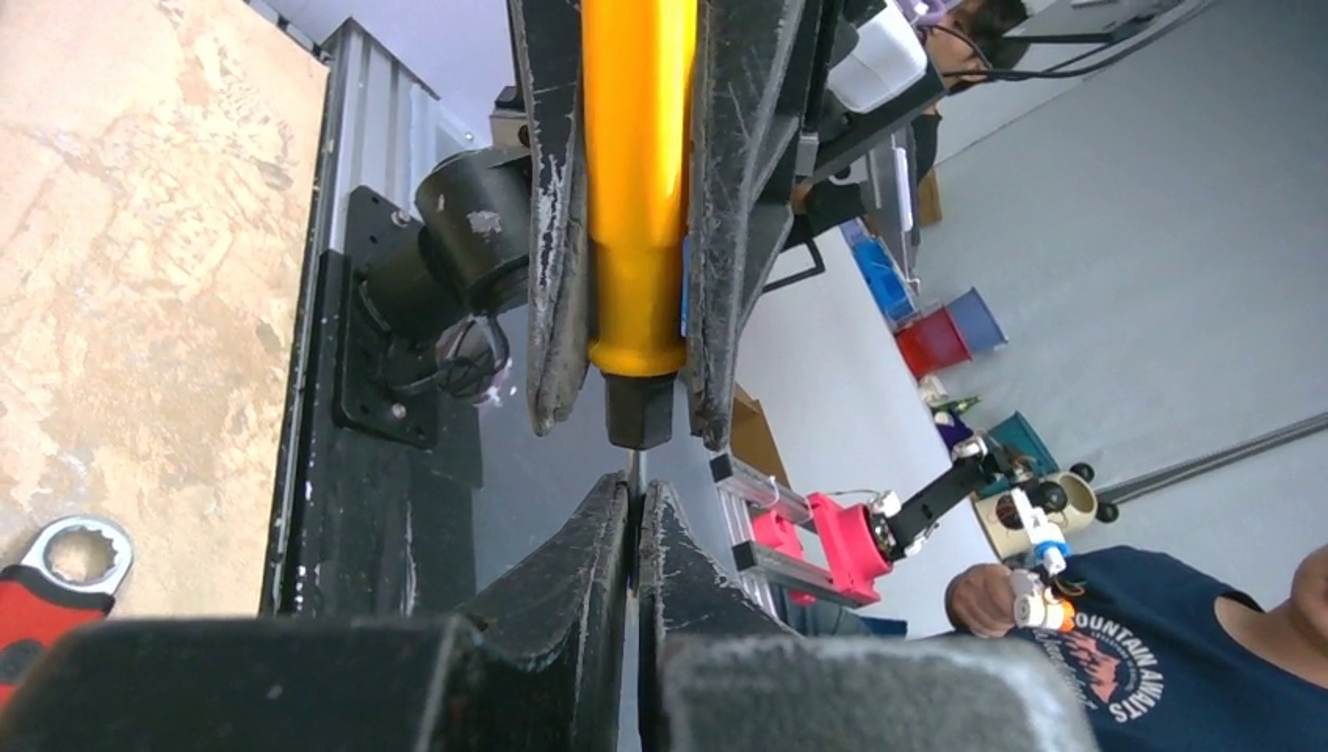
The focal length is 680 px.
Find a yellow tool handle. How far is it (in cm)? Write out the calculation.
Pixel: (638, 32)
Endpoints: (589, 188), (686, 188)
Apparent size = 686 - 589 = 97 px
True size ≈ 1.5 cm
Distance = focal length × true size / apparent size = 680 × 1.5 / 97 = 10.5 cm
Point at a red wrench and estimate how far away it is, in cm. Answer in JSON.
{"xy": [47, 603], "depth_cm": 22.5}
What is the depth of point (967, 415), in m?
2.646
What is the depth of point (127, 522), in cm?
26.9
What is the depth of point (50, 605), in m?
0.225
